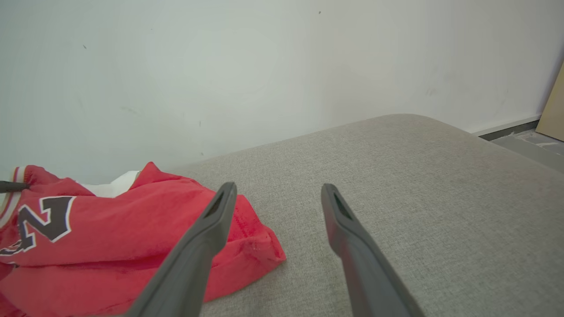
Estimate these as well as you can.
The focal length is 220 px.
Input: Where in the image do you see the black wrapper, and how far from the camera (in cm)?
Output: This image doesn't seem to have a black wrapper in it.
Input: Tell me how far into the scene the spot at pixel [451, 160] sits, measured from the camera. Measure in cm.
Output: 25.3 centimetres
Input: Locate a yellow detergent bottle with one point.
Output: I can't find the yellow detergent bottle in this picture.
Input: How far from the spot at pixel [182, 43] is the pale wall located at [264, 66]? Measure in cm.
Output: 19.9 centimetres
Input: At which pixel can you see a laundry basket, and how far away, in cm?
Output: I can't see the laundry basket here.
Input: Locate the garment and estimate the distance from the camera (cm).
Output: [132, 233], 17.2 centimetres
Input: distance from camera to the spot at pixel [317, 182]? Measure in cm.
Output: 25.4 centimetres
